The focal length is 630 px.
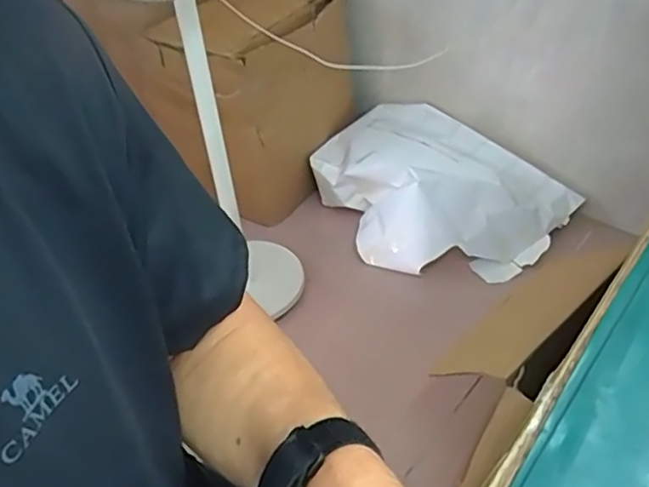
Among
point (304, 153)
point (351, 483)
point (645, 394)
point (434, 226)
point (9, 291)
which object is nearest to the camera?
point (9, 291)

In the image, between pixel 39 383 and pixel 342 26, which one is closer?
pixel 39 383

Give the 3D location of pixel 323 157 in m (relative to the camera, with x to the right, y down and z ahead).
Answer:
(-0.002, -0.235, 1.704)

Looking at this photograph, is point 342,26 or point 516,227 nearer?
point 516,227

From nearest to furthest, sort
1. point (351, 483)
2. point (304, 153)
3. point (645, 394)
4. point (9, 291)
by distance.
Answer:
point (9, 291), point (351, 483), point (645, 394), point (304, 153)

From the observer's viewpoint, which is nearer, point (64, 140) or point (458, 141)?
point (64, 140)

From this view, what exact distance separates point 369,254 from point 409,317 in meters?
0.185

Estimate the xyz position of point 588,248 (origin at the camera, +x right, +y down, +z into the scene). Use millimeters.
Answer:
(673, 12, 1595)

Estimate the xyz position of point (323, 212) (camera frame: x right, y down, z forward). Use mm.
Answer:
(-2, -89, 1783)

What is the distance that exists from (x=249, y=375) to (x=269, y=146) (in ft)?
4.358

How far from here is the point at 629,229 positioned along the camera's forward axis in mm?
1582

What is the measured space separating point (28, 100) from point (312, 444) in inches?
7.94

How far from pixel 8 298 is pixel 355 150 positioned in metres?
1.492

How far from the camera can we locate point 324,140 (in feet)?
5.748

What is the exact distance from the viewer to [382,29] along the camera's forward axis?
166.8cm

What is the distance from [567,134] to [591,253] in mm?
307

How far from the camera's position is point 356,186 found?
5.444 ft

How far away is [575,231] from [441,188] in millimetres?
394

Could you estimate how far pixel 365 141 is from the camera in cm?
169.1

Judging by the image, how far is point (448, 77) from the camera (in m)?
1.778

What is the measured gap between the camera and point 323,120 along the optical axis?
1717 millimetres

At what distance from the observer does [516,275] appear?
1556 mm

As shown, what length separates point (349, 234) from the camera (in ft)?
5.645
